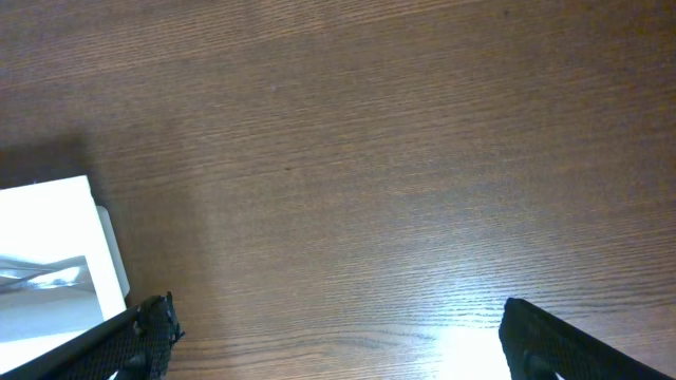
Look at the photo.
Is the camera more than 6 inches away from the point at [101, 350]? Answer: no
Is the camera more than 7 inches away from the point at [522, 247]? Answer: yes
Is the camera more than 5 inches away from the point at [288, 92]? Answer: yes
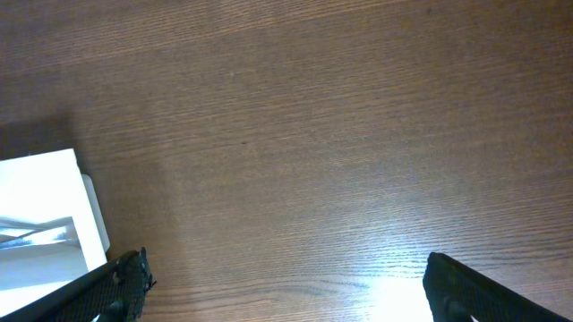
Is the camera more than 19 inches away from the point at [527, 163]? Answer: no
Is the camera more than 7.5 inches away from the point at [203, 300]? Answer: yes
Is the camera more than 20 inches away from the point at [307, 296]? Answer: no
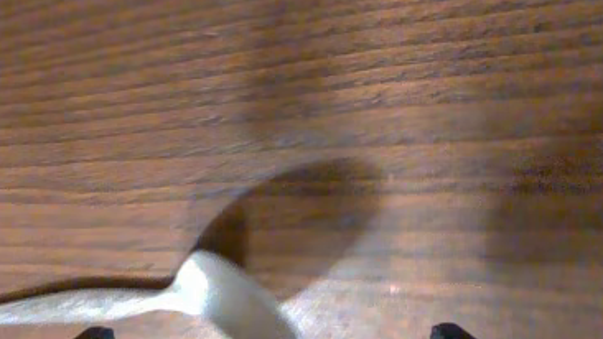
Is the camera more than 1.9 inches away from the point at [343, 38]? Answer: yes
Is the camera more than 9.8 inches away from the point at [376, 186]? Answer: no
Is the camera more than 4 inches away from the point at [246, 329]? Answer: yes
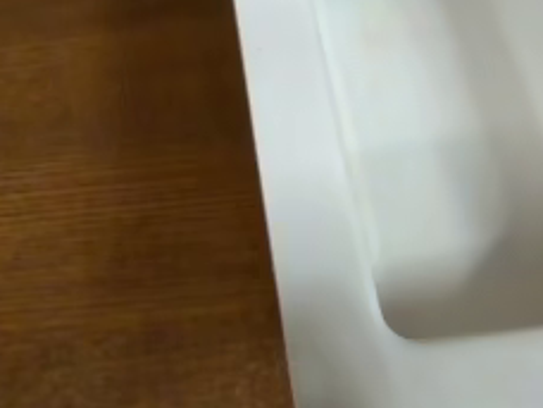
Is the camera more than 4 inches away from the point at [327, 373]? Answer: yes
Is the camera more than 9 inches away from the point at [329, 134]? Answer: no
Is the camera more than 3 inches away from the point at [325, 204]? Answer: yes
